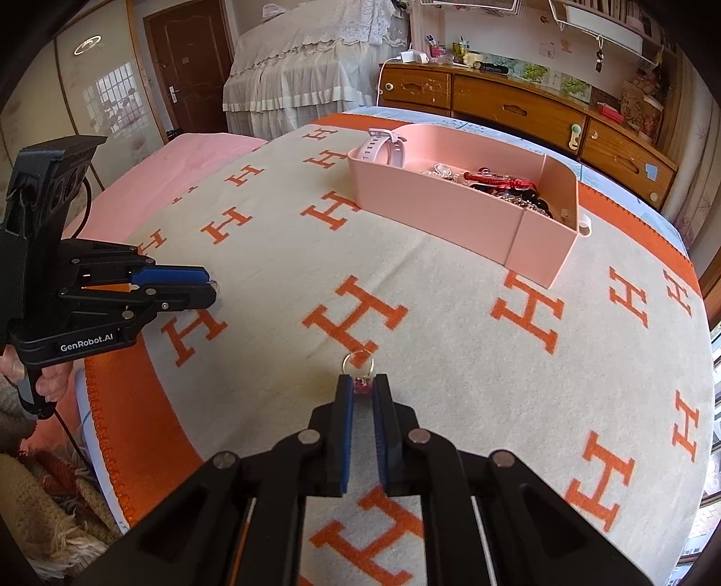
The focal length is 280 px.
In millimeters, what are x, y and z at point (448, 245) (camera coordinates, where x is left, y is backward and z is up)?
(-62, -187, 46)

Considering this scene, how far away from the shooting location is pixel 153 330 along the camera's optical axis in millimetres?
169

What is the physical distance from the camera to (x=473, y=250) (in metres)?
0.178

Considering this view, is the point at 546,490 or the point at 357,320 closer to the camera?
the point at 546,490

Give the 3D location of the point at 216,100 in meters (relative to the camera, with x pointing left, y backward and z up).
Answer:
(1.632, -2.099, 2.362)

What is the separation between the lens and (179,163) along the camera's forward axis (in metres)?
0.839

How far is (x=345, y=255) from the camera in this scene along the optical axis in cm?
19.0

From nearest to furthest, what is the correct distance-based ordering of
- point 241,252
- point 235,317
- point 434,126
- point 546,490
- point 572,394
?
point 546,490 → point 572,394 → point 235,317 → point 241,252 → point 434,126

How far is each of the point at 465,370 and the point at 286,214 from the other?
194 mm

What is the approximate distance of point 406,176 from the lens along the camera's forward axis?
0.556 ft

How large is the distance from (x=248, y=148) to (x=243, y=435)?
0.924m

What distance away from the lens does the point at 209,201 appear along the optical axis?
0.907 feet

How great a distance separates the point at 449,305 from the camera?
157 mm

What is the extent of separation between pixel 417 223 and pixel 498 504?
18.3cm

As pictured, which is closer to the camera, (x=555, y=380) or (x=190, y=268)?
(x=555, y=380)

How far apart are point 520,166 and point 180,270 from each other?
30.9cm

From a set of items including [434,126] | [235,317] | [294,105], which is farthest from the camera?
[294,105]

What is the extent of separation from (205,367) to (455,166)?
0.298 m

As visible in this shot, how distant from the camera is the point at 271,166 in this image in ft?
1.015

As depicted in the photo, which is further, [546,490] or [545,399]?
[545,399]

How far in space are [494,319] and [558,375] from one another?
51 mm

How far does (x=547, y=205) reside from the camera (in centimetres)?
18.9

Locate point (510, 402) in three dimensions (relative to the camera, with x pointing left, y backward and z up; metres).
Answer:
(-0.075, -0.119, -0.046)
